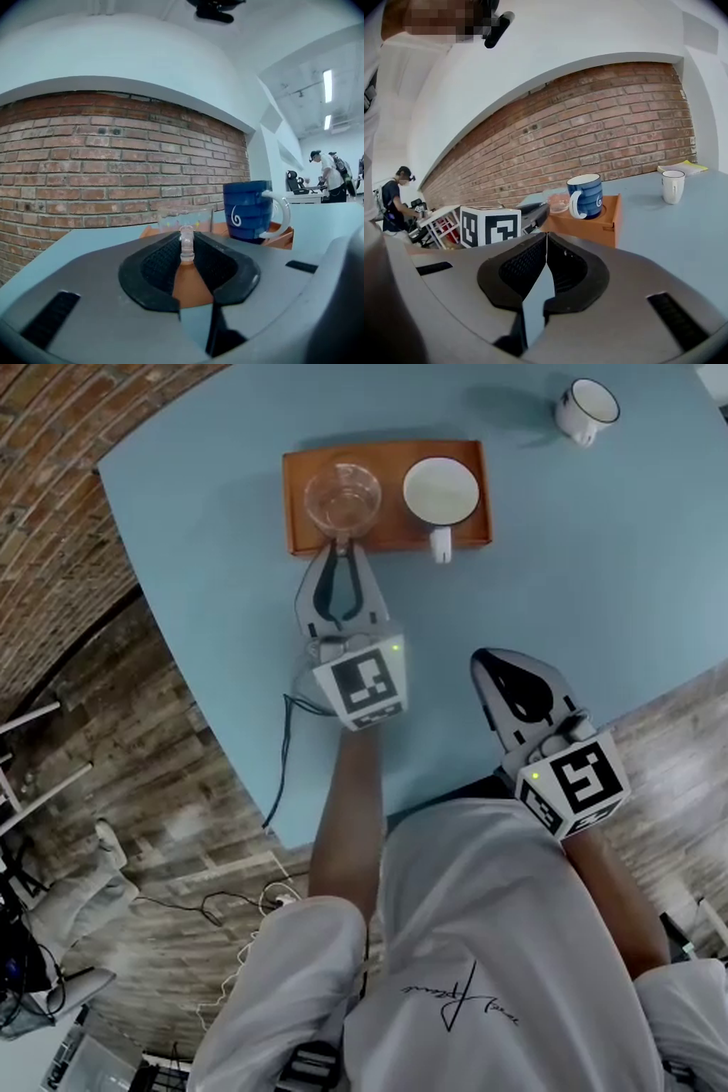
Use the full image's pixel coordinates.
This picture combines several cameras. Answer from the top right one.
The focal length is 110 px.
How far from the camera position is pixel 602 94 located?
0.458 m

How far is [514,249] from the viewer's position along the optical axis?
7.3 cm

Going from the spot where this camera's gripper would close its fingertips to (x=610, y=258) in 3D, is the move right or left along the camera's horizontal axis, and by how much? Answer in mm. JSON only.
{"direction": "right", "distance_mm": 51}

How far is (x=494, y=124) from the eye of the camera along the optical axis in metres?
0.730

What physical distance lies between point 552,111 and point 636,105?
490mm

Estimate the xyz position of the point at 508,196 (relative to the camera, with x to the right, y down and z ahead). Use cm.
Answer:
(-31.9, 12.5, 88.8)

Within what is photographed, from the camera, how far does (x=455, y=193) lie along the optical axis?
4.074ft

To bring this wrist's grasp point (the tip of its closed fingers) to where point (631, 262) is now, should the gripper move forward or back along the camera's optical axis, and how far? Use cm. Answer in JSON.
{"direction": "back", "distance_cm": 5.7}

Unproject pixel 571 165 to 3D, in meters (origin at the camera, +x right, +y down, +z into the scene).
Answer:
(0.158, -0.098, 0.641)

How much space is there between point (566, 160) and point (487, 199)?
0.862 meters

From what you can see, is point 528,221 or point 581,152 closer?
point 528,221

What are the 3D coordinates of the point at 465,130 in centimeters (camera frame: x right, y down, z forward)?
(-67.3, -43.4, 73.4)

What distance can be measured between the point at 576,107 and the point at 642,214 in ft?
1.977

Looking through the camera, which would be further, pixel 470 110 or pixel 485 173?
pixel 485 173

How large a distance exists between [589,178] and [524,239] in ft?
0.664

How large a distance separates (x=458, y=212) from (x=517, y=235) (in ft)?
5.769

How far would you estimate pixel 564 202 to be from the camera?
0.321 metres

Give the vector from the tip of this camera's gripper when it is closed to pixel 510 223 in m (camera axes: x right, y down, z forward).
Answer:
(-0.045, 0.008, 0.042)

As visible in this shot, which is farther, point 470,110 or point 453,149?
point 453,149

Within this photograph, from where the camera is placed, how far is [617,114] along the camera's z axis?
0.467 metres

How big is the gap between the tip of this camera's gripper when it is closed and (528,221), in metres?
0.091

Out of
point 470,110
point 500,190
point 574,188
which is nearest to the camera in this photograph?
point 574,188

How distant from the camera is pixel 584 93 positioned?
1.597ft

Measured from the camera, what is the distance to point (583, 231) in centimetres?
23.5

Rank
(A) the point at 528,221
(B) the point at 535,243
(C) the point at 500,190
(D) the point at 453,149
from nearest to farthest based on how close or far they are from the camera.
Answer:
(B) the point at 535,243, (A) the point at 528,221, (C) the point at 500,190, (D) the point at 453,149

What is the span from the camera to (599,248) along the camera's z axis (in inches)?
2.88

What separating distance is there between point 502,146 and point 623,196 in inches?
32.40
